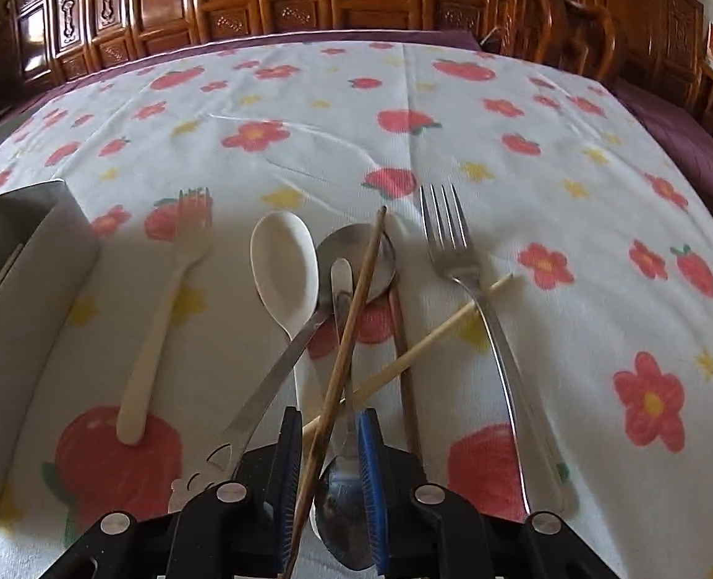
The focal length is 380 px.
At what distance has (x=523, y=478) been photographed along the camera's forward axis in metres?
0.130

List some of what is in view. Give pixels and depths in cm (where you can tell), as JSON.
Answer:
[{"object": "steel fork", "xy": [462, 257], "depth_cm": 20.2}, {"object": "cream fork", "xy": [166, 306], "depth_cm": 18.6}, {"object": "cream spoon", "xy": [286, 269], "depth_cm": 18.5}, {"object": "brown chopstick", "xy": [333, 405], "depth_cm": 13.8}, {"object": "small metal spoon", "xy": [348, 498]}, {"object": "desk", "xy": [611, 170], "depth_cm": 27.9}]

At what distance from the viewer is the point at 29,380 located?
14.6 cm

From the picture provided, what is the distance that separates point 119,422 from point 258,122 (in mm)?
272

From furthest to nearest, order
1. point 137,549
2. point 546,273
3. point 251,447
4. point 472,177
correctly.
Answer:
point 472,177 > point 546,273 > point 251,447 > point 137,549

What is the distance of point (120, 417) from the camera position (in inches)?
5.59

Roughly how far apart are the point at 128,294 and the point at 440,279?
17.5 centimetres

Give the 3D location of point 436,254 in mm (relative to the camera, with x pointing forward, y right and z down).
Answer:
(203, 43, -19)

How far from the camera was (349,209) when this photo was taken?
23.0 centimetres

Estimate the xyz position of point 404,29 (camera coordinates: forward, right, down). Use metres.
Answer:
(0.958, 0.157, -0.796)

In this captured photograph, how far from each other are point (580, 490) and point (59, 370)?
0.877ft

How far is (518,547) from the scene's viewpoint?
0.062 metres

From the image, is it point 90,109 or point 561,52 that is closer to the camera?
point 90,109

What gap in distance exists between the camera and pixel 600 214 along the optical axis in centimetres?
23.7

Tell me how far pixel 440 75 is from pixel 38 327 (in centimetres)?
45.2

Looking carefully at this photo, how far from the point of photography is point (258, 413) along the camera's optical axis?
0.143 m

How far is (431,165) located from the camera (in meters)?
0.262
